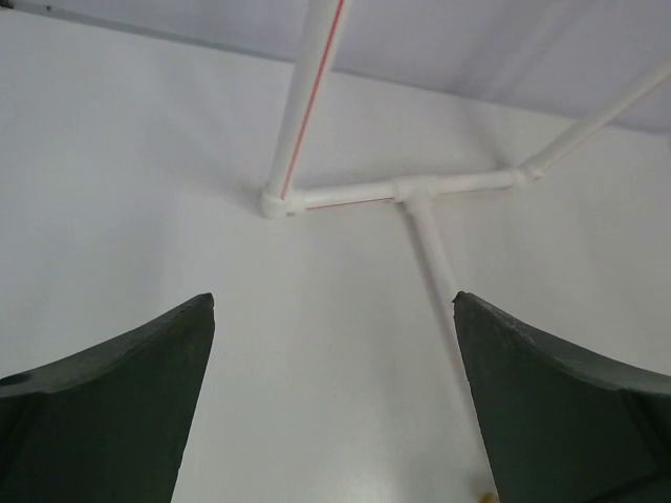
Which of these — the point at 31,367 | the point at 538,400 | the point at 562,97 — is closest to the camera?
the point at 538,400

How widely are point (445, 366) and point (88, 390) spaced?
445 mm

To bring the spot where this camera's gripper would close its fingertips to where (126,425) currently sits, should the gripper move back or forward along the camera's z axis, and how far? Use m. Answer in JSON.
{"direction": "back", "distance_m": 0.061}

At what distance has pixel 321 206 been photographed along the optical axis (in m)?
0.511

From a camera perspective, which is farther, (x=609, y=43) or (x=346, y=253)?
(x=609, y=43)

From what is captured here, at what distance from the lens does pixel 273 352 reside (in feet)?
1.405

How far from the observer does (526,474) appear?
0.093 metres

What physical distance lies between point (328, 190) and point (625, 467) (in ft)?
1.518

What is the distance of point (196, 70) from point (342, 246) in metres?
0.314

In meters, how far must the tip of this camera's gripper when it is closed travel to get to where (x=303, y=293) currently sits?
0.318

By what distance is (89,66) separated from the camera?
0.512 metres

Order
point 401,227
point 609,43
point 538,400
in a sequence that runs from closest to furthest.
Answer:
point 538,400
point 401,227
point 609,43

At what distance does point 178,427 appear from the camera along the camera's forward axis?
0.384 ft

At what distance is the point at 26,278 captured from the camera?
0.397m

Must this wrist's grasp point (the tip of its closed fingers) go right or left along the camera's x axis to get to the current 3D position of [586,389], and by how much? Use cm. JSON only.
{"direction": "right", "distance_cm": 4.5}

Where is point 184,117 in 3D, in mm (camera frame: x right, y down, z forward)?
(-195, -168, 516)

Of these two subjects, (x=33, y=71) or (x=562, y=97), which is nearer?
(x=33, y=71)

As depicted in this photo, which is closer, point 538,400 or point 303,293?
point 538,400

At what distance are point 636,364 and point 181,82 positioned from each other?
2.367 ft

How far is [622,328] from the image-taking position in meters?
0.566

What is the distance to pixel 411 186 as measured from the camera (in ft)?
1.817

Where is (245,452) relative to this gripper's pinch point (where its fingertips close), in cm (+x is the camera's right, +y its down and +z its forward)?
(-8.5, 17.5, 23.6)

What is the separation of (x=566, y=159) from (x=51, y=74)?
756 mm

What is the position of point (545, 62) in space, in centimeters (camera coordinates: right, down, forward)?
(32.1, -28.9, 62.4)

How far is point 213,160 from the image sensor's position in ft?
1.647

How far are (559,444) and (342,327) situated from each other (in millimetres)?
384

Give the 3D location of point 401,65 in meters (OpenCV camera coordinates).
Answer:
(0.098, -0.284, 0.626)
